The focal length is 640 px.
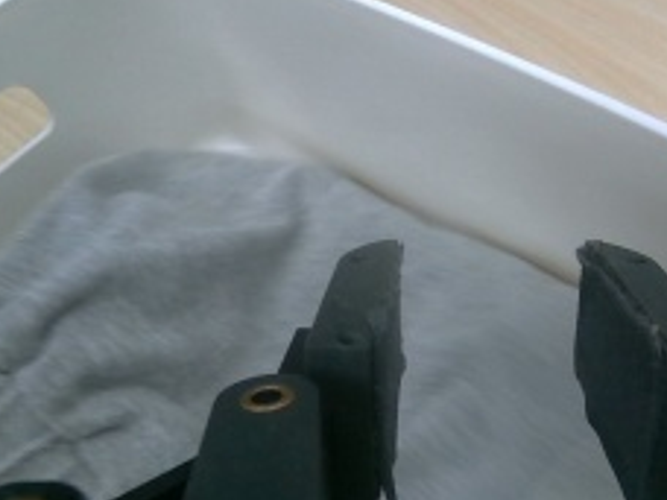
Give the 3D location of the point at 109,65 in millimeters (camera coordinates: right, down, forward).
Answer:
(-78, -66, 240)

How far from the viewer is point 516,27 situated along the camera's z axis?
0.918ft

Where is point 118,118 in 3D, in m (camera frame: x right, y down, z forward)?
(-0.079, -0.049, 0.252)

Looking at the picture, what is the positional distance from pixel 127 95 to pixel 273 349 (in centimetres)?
11.3

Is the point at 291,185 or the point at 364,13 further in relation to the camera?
the point at 291,185

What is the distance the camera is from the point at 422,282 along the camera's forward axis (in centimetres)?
20.4

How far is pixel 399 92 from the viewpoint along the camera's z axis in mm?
182

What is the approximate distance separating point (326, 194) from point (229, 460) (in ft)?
0.567

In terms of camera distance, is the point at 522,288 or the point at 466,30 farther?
the point at 466,30

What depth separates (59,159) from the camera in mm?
247

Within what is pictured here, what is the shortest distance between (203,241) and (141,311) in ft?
0.095

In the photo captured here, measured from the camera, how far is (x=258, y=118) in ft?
0.850

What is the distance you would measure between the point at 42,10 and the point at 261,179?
8.6 cm

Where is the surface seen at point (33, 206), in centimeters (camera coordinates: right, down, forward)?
(-10.7, -1.6, 25.0)

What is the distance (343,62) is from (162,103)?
94 mm

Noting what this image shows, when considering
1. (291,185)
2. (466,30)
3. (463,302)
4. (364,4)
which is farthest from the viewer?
(466,30)

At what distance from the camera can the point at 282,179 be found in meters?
0.233

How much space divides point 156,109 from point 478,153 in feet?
0.456

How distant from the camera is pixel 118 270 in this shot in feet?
0.677

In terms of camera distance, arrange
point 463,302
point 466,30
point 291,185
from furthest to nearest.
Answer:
point 466,30 → point 291,185 → point 463,302

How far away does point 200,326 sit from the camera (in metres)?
0.210

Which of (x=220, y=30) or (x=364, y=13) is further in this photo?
(x=220, y=30)

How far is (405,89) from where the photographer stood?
0.180 metres
